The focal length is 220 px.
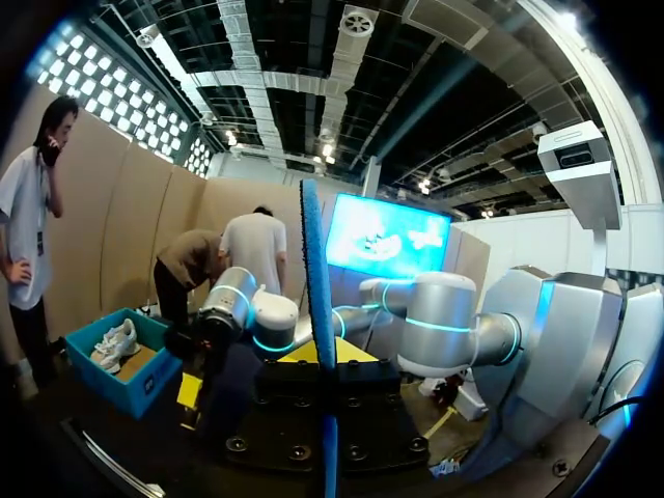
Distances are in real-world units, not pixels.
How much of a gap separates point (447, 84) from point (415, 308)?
4506mm

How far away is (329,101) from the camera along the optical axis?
421.2 centimetres

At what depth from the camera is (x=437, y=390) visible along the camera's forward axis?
181.5 centimetres

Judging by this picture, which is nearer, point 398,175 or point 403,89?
point 403,89

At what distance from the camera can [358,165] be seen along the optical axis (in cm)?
740.5

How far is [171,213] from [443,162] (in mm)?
6930

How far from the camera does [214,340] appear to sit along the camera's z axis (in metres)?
0.295

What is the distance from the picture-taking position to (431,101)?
333.0 cm

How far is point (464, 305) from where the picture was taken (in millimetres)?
298

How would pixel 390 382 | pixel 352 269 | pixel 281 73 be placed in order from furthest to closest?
1. pixel 281 73
2. pixel 352 269
3. pixel 390 382

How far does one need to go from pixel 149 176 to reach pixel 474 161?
7.144m

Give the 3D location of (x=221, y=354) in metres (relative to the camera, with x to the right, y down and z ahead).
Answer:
(-0.174, 0.160, 0.294)

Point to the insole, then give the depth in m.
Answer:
(315, 311), 0.088 m

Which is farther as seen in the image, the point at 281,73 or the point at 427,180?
the point at 427,180

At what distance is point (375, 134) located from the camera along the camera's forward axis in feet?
18.591

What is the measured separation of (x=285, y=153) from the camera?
7.238 metres

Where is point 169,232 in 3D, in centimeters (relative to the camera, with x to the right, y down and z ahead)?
(-193.9, -25.6, 212.8)

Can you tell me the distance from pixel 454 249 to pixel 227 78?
220.98 inches
